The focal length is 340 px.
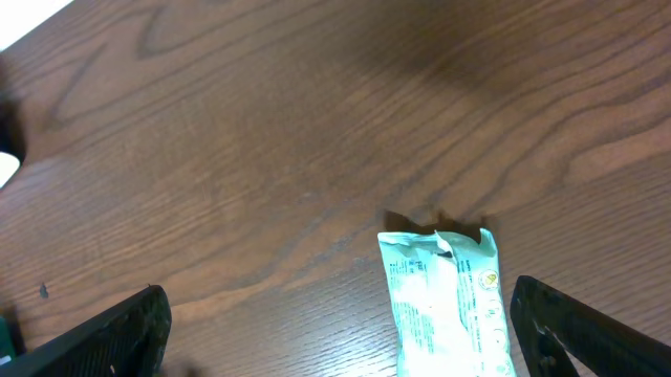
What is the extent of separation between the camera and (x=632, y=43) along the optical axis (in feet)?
0.708

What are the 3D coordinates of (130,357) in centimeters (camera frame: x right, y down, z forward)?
(-4.9, 4.1, 8.2)

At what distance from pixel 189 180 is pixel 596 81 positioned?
318mm

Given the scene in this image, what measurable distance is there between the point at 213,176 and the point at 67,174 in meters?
0.171

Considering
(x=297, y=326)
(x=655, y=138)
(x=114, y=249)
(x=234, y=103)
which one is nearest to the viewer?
(x=655, y=138)

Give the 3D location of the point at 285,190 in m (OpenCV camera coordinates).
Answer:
(-0.038, 0.002, 0.277)

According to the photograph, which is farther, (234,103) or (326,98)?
(234,103)

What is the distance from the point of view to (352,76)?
265 mm

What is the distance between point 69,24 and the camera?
34.7 centimetres

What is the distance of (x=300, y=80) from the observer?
0.277m

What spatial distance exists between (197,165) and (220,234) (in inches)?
2.52

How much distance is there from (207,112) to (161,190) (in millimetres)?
83

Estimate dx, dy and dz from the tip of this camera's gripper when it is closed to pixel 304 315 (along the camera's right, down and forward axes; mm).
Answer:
(-22, 67, 175)

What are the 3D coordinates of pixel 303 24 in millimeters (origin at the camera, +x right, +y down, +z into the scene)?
(-24, -133, 278)

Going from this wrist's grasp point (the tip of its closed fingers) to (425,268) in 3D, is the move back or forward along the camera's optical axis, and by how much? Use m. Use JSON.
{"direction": "forward", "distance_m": 0.127}

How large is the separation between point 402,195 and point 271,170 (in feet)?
0.355

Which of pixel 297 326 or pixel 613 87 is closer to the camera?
pixel 613 87

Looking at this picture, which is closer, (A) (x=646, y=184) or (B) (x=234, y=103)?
(A) (x=646, y=184)

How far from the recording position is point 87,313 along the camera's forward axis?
330 mm

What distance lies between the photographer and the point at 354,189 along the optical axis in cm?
26.2

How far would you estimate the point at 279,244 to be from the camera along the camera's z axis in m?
0.277

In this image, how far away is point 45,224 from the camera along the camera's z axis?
0.348 m

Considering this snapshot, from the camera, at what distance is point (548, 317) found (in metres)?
0.075

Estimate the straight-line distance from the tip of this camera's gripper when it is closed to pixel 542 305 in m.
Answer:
0.052

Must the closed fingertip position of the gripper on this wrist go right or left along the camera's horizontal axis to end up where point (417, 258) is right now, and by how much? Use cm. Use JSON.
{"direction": "right", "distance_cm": 5.7}

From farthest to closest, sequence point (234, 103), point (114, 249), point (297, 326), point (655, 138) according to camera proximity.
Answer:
point (114, 249) → point (234, 103) → point (297, 326) → point (655, 138)

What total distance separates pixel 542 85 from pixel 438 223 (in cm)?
11.7
